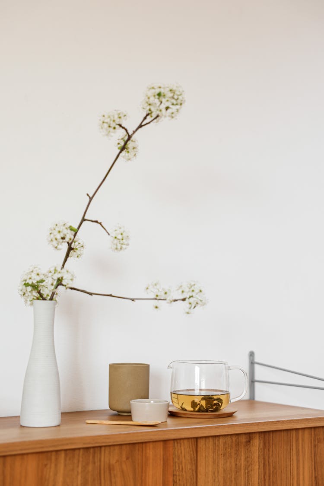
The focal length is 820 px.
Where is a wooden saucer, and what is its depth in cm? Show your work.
Position in the image: (201, 413)
Endpoints: (168, 412), (233, 414)
Size in pixels = √((233 − 168)² + (414 − 412)²) = 65 px
Actual size ≈ 13.0 cm
Distance = focal length × actual size / size in pixels = 820 × 13.0 / 65 = 164.0 cm
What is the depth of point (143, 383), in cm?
167.1
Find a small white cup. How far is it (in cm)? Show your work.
Position in the image: (149, 409)
Endpoints: (131, 409), (168, 409)
Size in pixels = 168 − 131 = 37 px
Actual size ≈ 7.1 cm
Distance = focal length × actual size / size in pixels = 820 × 7.1 / 37 = 157.4 cm
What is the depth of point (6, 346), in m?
1.661
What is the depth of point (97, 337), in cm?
176.7
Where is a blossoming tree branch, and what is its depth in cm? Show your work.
Position in the image: (118, 236)
Endpoints: (81, 291), (160, 85)
Size in pixels = √((160 − 81)² + (291 − 85)²) = 221 px
Actual size ≈ 43.3 cm
Distance = focal length × actual size / size in pixels = 820 × 43.3 / 221 = 160.7 cm
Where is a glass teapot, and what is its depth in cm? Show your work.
Position in the image: (202, 385)
Endpoints: (171, 384), (247, 385)
Size in pixels = √((247 − 171)² + (385 − 384)²) = 76 px
Actual size ≈ 15.5 cm
Distance = focal length × actual size / size in pixels = 820 × 15.5 / 76 = 167.2 cm
